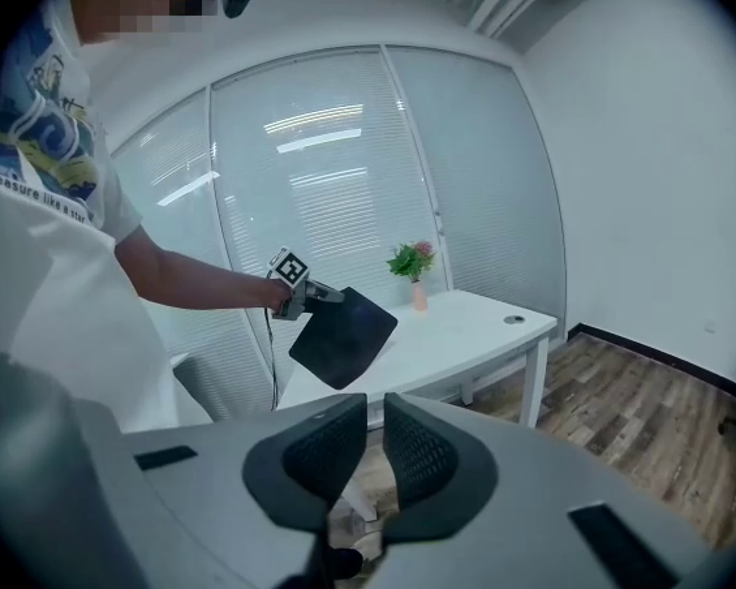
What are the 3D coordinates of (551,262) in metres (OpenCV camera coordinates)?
(1.372, -0.248, 1.126)

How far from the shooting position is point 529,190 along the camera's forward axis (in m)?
1.020

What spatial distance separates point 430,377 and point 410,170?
3.305ft

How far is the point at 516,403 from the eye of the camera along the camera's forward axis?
96.7 centimetres

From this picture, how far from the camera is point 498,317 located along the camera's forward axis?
57.8cm

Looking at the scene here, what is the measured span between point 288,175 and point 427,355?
1035mm

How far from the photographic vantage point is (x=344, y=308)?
1.732 ft

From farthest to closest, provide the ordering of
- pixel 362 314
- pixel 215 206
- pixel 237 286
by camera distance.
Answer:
pixel 215 206 > pixel 362 314 > pixel 237 286

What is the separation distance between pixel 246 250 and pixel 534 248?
178.8 cm

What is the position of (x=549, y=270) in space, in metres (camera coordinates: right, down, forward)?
(1.344, -0.187, 1.132)

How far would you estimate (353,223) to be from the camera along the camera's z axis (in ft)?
3.149

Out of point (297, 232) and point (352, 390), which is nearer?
point (352, 390)

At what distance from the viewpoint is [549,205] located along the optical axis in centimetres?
105.5

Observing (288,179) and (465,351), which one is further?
(288,179)

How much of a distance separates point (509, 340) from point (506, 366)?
1.131 meters

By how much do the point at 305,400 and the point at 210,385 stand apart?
109.4 cm

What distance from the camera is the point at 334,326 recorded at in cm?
52.4

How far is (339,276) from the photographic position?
3.263 ft

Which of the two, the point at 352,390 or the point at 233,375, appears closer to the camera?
the point at 352,390

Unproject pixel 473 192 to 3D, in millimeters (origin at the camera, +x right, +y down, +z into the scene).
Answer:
(606, -601, 982)

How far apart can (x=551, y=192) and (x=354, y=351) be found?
177.4 centimetres

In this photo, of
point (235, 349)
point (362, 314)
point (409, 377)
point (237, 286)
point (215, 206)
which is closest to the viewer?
point (237, 286)

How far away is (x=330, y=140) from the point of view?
2.879 feet
